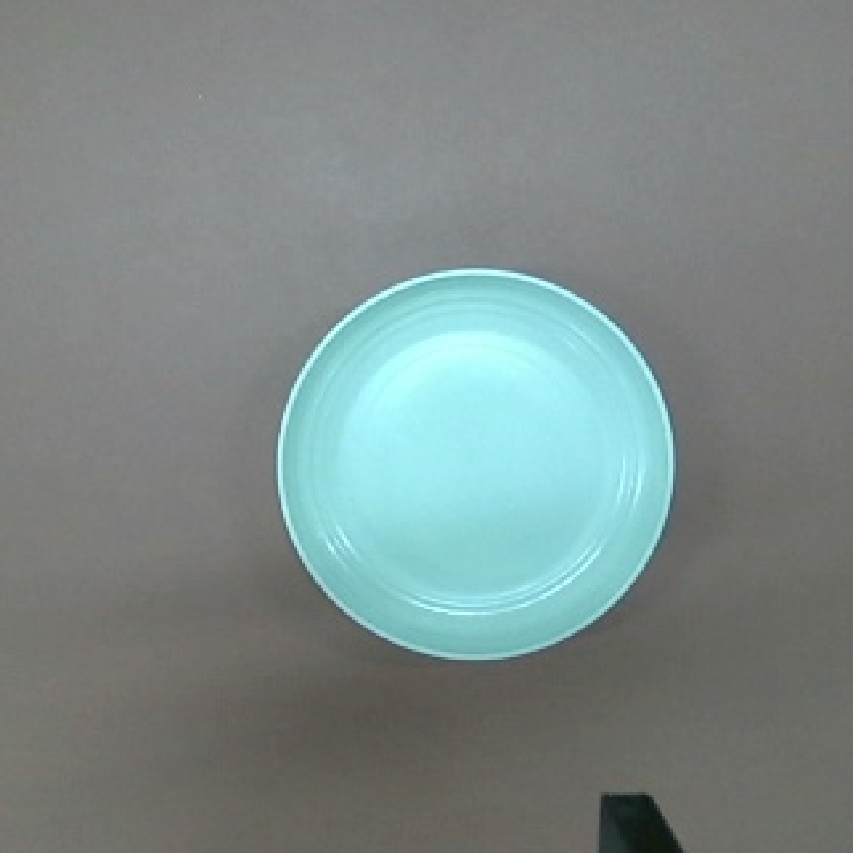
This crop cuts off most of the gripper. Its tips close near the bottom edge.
the green plate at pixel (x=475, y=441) side-to-side offset from the jaws: Right by 2.7 inches
the green plate distance to camera: 20.9 inches
